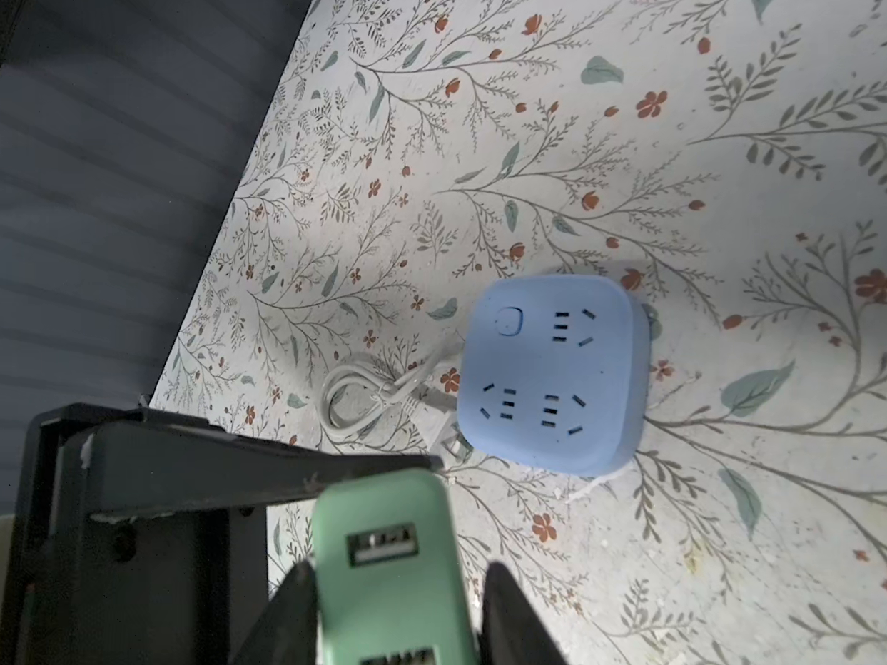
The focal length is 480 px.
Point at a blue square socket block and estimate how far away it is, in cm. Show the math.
Pixel: (554, 379)
Endpoints: (543, 469), (565, 274)
Size in pixels = √((565 - 543)² + (469 - 274)²) = 196 px
Physical size ≈ 9.8 cm
Depth = focal length × physical size / size in pixels = 480 × 9.8 / 196 = 24.0 cm
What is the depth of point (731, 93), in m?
0.25
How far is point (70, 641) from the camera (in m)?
0.10
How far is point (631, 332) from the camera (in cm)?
23.2
